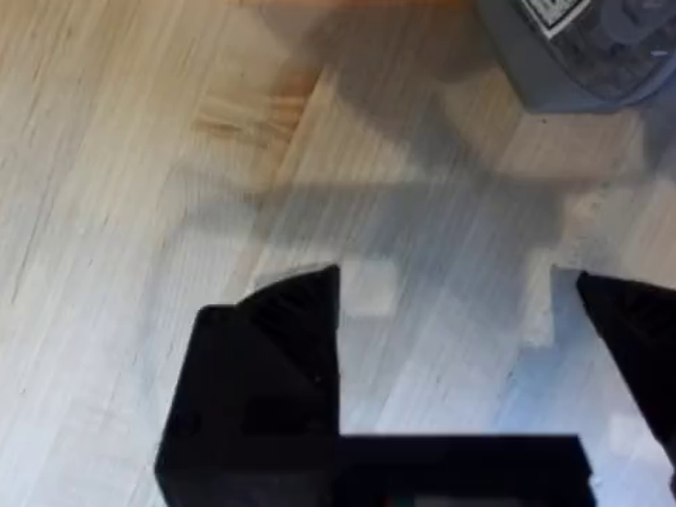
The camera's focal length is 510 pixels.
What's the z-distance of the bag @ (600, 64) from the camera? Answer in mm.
About 198 millimetres from the camera.
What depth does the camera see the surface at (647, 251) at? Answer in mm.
Roughly 234 millimetres from the viewpoint.
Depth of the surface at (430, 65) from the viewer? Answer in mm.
Depth: 238 millimetres.
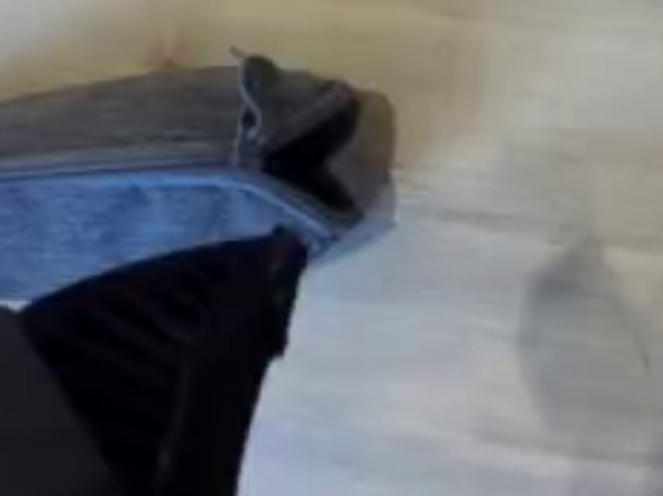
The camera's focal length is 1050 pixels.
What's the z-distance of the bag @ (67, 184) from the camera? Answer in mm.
About 418 millimetres from the camera.
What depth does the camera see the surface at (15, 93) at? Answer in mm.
Roughly 526 millimetres from the viewpoint.
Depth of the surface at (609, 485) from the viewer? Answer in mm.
Depth: 440 millimetres.
